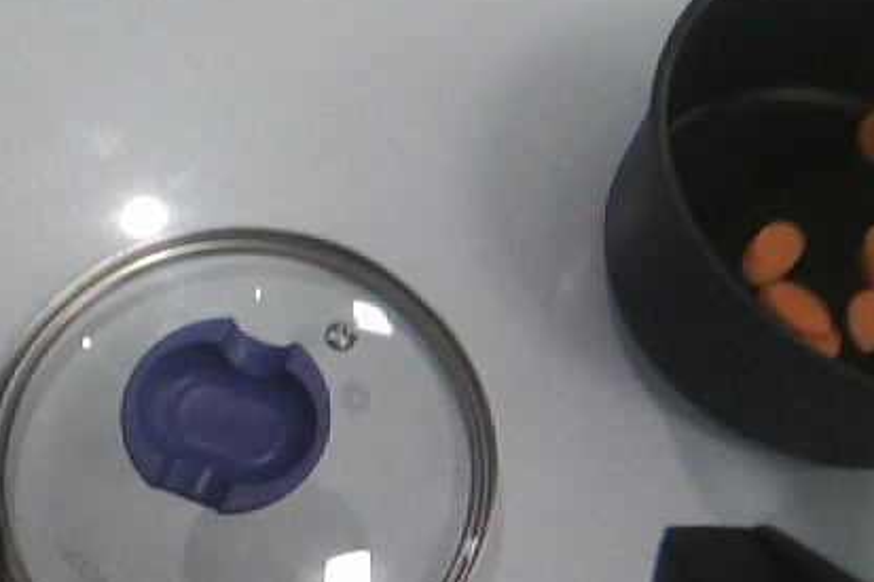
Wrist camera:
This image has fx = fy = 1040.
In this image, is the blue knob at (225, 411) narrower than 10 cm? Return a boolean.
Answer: True
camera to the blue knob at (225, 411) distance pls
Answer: 30.7 cm
